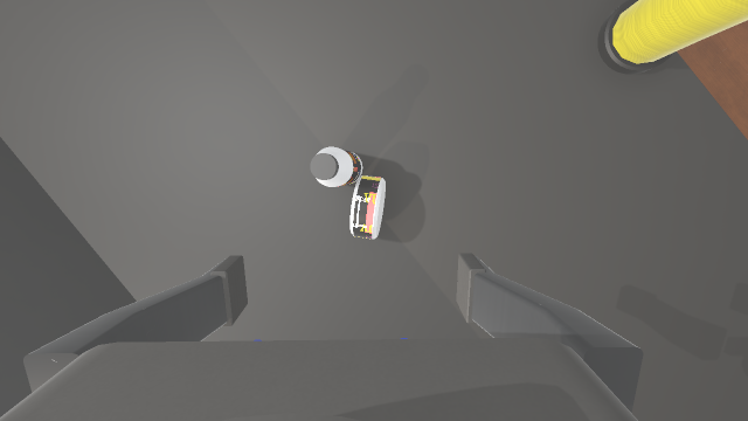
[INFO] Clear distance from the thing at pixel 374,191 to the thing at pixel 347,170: 0.6 cm
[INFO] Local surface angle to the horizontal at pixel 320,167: 0°
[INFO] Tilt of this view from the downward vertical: 9°
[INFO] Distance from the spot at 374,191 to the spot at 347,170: 4.5 cm
